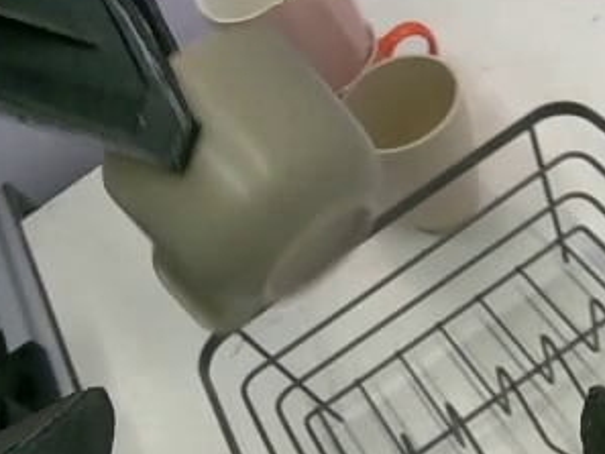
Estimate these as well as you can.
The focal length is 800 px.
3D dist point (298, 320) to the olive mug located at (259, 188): 36.4 cm
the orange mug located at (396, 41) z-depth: 54.2 cm
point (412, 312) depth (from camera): 51.8 cm
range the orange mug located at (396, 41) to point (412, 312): 18.1 cm
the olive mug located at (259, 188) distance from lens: 19.6 cm
